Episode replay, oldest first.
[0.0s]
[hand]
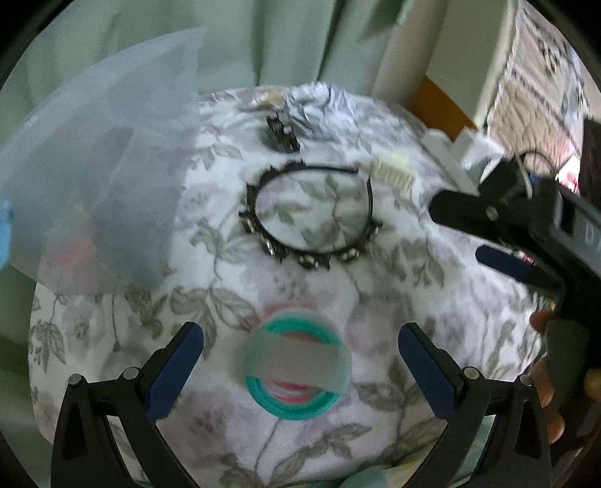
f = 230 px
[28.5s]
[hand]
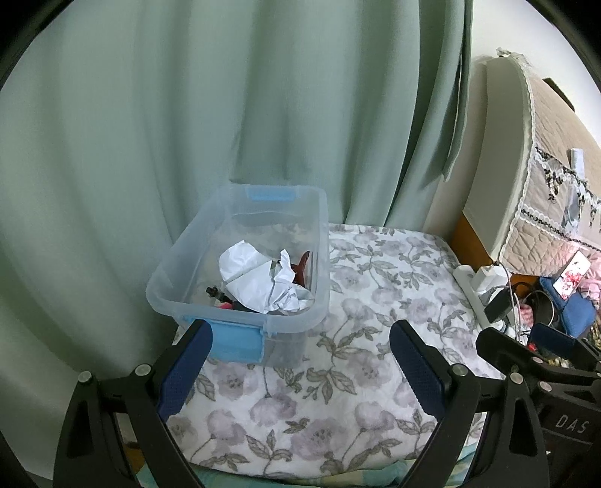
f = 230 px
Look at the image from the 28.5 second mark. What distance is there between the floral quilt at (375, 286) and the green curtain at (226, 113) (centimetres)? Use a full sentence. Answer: distance from the floral quilt at (375, 286) to the green curtain at (226, 113) is roughly 47.8 centimeters
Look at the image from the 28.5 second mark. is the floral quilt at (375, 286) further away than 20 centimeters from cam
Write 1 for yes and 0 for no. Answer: 1
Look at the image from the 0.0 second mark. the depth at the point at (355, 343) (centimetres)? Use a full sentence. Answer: From the look of it, the point at (355, 343) is 15.9 centimeters from the camera.
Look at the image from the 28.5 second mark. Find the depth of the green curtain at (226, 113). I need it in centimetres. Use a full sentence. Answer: The green curtain at (226, 113) appears at a camera distance of 39.7 centimeters.
